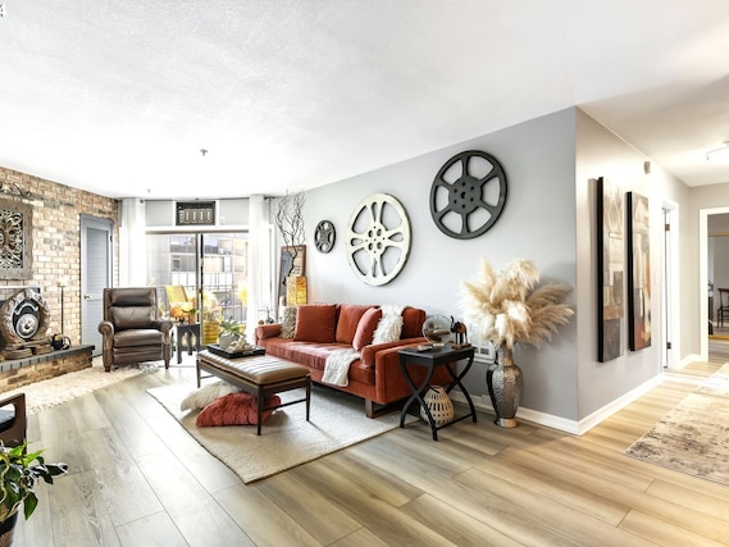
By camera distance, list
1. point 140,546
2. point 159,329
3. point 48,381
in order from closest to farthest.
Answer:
point 140,546
point 48,381
point 159,329

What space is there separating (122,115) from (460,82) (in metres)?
2.72

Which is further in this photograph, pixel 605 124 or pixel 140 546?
pixel 605 124

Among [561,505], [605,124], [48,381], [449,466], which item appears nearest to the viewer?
[561,505]

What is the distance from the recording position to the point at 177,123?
3425mm

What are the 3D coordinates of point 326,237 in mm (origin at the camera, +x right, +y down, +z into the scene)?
(-556, -517, 5695)

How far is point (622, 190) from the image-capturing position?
12.5 feet

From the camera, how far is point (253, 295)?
21.5ft

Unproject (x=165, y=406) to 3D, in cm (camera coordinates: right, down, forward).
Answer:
(-190, 127, 375)

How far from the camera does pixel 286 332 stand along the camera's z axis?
4958mm

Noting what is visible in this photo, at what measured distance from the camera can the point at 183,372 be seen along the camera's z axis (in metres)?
5.17

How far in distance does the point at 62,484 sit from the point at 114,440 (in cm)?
66

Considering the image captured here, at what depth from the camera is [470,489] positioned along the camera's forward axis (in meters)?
2.33

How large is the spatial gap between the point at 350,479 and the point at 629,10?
9.94 ft

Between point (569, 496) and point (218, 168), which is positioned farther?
point (218, 168)

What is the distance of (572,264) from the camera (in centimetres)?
320

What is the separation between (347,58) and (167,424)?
3.17m

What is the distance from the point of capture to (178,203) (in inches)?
265

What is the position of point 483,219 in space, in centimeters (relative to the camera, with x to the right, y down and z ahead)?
(113, -51, 379)

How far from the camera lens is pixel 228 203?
6716 millimetres

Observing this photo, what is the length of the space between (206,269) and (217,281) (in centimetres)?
26

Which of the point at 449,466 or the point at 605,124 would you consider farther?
the point at 605,124

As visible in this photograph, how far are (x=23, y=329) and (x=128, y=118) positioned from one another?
3.27 m
